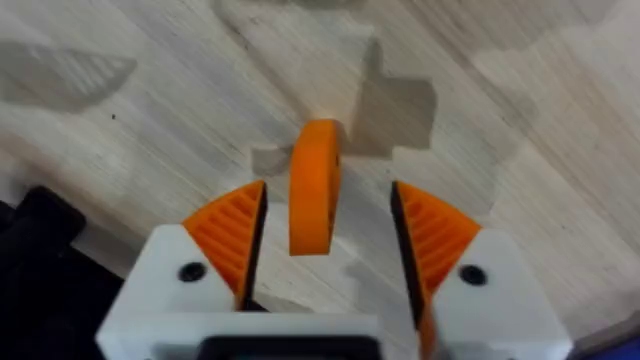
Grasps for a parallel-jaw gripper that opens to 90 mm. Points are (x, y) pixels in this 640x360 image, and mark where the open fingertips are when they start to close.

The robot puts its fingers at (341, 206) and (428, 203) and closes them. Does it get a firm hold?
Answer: No

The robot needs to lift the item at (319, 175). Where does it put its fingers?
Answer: [[275, 188], [356, 187]]

